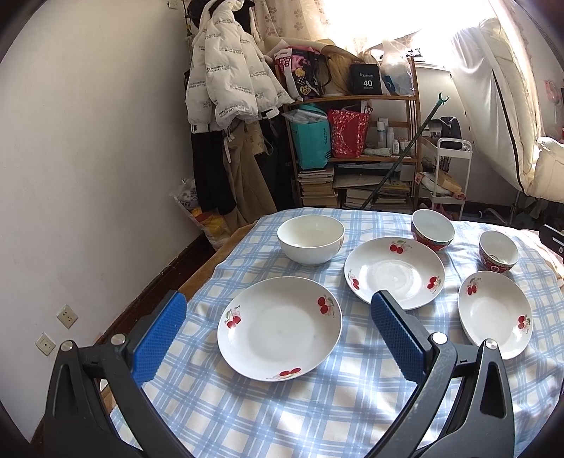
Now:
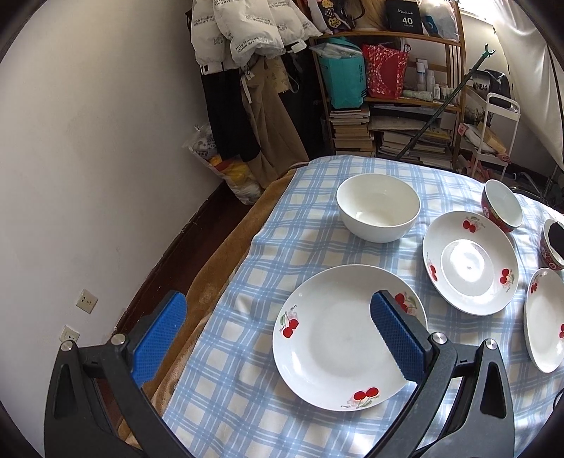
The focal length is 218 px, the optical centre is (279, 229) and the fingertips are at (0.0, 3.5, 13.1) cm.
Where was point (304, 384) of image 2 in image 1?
[241, 362]
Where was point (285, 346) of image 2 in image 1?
[228, 334]
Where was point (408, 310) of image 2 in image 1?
[328, 309]
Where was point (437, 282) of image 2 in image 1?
[359, 290]
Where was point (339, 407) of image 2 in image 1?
[266, 378]
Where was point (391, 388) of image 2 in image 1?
[310, 367]
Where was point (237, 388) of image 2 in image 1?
[188, 370]
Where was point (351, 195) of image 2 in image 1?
[292, 231]
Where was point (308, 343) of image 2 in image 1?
[247, 335]
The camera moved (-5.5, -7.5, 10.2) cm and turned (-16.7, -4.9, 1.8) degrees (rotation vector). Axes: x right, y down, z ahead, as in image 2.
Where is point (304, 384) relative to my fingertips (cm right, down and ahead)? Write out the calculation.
Match in image 1: (241, 362)
Lens distortion: too large to triangulate
Depth by eye ~ 20.5 cm
Right of the camera ~ 3.0 cm
Down from the camera ~ 18.0 cm
From the fingertips = (right, down, depth) - fingertips = (3.0, 18.0, 20.5) - (0.0, 3.5, 13.1) = (3.0, 14.5, 7.4) cm
Is that point where the fingertips would close? no
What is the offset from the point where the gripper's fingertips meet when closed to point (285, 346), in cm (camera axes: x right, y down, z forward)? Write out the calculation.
Match in image 1: (228, 334)
Lens distortion: large, but it mostly cancels out here
Without the rotation = (228, 334) rotated by (16.7, 4.9, -1.8) degrees = (253, 264)
Shift in y = 264 - 346 = -82 px
Pixels from centre = 264 - 229 = 35 px
Depth = (focal length * move down - pixels from centre * move ahead) / shift = (218 * (-7.5) - 35 * 10.2) / (-82) = (-1635 - 357) / (-82) = -1992 / (-82) = 24.3 cm
Right of the camera ~ 0.8 cm
Down from the camera ~ 14.4 cm
From the fingertips = (right, down, depth) - fingertips = (0.8, 14.4, 24.3) - (0.0, 3.5, 13.1) = (0.8, 10.9, 11.2) cm
Is that point where the fingertips would close? no
